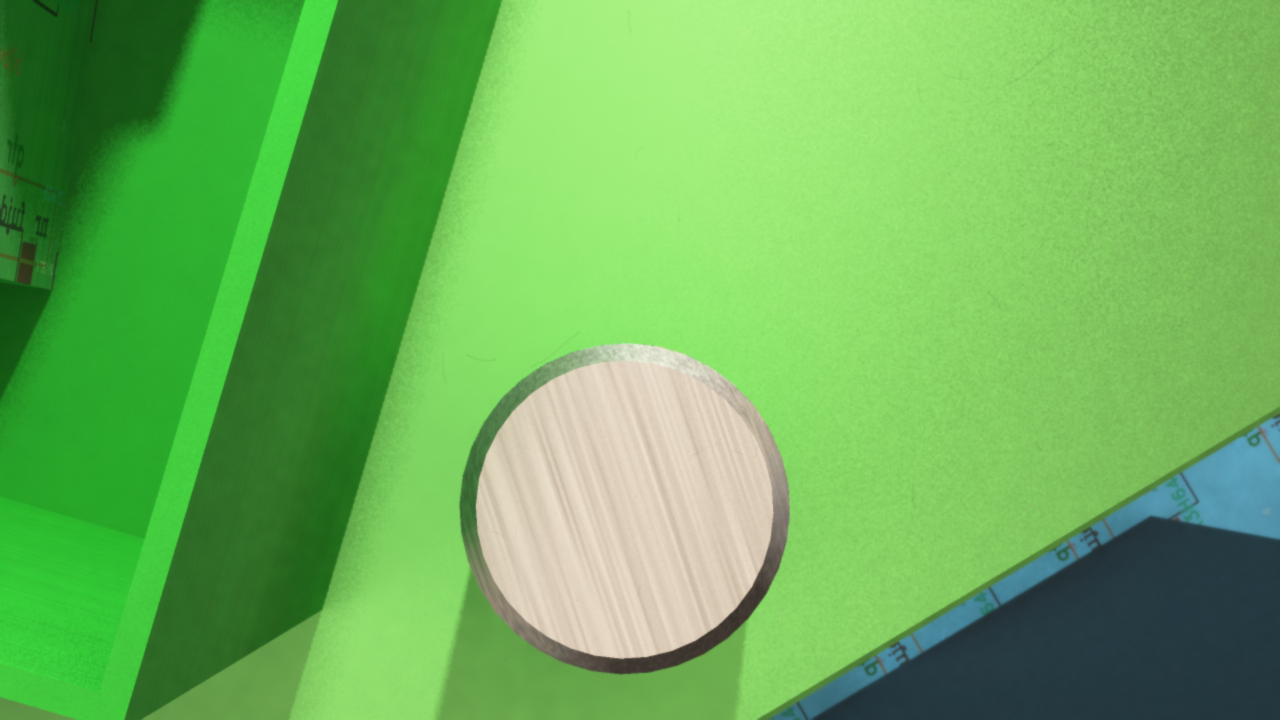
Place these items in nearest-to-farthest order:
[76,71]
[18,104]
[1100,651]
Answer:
1. [18,104]
2. [76,71]
3. [1100,651]

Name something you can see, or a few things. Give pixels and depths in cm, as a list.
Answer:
- can [624, 508]: 45.1 cm

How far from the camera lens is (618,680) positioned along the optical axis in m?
0.560

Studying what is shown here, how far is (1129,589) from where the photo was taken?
130.7cm

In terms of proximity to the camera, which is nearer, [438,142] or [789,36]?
[438,142]

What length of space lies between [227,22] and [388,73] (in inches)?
6.44

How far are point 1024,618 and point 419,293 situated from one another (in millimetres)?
928

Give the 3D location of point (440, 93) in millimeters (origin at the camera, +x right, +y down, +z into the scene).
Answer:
(-49, -65, 498)

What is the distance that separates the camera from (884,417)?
1.844 ft

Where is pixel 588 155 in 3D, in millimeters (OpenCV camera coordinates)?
(-14, -57, 564)

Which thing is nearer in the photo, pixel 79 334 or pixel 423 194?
pixel 423 194

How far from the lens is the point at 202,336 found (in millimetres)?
559

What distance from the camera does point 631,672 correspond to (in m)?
0.454

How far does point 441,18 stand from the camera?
0.465 m

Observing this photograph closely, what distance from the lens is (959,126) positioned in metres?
0.565

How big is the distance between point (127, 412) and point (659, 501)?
7.13 inches

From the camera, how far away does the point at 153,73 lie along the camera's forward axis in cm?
56.2

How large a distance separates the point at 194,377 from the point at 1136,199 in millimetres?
311
